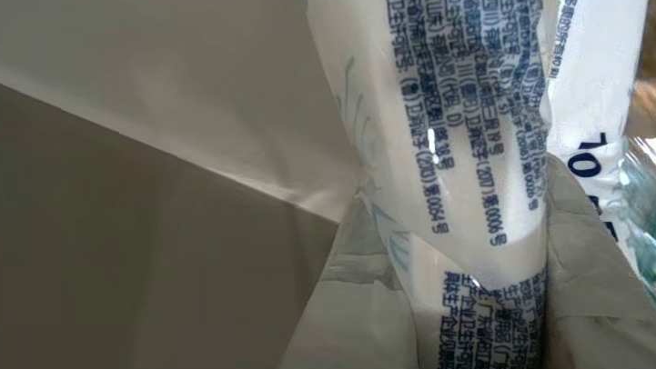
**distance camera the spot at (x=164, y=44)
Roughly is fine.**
approximately 26 cm

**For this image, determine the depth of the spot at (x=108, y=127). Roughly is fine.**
approximately 28 cm

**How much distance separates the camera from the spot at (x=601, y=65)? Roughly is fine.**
approximately 13 cm

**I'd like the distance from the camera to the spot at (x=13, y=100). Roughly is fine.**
approximately 27 cm

